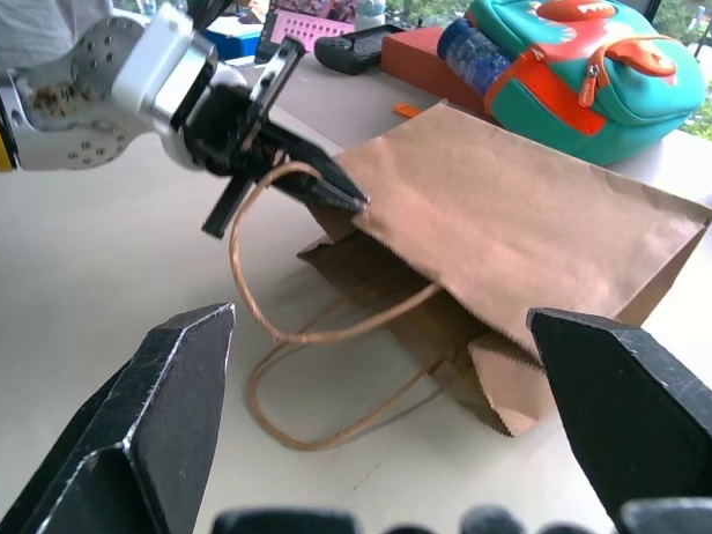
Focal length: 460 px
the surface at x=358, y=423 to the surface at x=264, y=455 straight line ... 2.1 inches
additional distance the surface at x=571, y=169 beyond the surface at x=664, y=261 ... 2.3 inches
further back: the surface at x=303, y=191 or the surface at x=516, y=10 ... The surface at x=516, y=10
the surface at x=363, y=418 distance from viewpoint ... 10.1 inches
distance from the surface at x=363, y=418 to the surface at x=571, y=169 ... 8.1 inches
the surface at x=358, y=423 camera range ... 10.0 inches
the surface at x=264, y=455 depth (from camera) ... 9.4 inches
